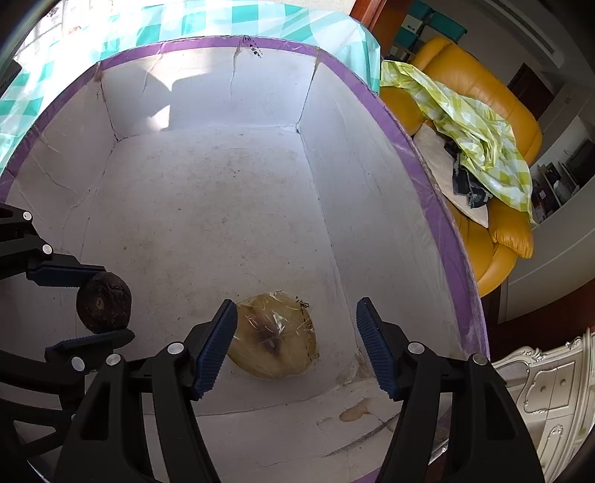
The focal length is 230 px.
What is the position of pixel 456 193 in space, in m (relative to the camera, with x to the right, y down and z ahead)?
(0.559, -0.188, 0.656)

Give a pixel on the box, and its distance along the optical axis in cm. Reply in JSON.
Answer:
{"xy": [439, 208], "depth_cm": 9.8}

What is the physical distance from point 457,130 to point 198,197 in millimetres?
941

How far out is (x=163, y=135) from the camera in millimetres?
215

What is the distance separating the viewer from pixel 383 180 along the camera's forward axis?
5.46 inches

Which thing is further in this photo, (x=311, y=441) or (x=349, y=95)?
(x=349, y=95)

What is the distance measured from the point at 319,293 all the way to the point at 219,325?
0.107 m

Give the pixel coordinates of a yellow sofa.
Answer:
[509,114]

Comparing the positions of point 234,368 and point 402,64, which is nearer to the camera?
point 234,368

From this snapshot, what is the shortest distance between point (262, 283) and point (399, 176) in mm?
126

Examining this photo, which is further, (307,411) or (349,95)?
(349,95)

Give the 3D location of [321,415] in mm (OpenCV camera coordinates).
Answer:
(15, 109, 118)

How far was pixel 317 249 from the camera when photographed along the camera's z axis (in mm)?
202

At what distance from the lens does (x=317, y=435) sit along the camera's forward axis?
9.6 centimetres

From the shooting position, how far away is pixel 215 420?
11.9 centimetres

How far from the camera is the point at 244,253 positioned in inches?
7.24

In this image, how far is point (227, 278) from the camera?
0.561 ft

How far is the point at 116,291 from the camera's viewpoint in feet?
0.316

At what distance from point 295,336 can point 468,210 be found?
0.821 m
